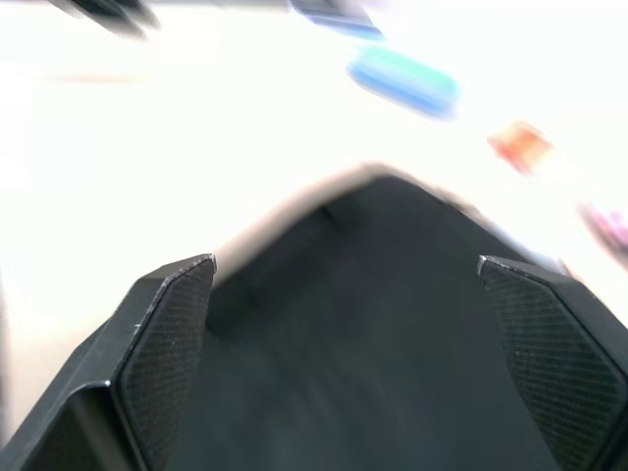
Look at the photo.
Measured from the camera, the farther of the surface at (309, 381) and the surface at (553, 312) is the surface at (309, 381).
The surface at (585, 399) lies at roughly 6.4 cm from the camera.
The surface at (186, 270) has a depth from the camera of 8.4 cm.
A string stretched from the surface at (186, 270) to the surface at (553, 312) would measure 7.5 cm.
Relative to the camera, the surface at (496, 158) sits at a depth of 55.4 cm.
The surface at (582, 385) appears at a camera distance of 6.5 cm.
